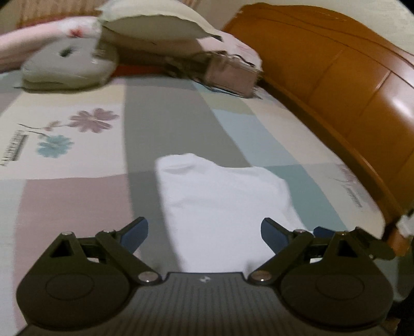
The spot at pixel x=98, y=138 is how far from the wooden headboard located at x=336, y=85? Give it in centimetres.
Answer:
87.3 cm.
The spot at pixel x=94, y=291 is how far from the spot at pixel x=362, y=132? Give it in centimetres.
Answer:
82.2 cm.
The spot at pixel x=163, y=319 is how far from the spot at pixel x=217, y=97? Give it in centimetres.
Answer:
64.5 cm.
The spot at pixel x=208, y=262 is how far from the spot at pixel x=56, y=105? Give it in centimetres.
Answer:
47.1 cm.
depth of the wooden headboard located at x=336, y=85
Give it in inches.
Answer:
24.2 in.
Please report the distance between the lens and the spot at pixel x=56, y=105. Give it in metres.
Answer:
0.340 m.
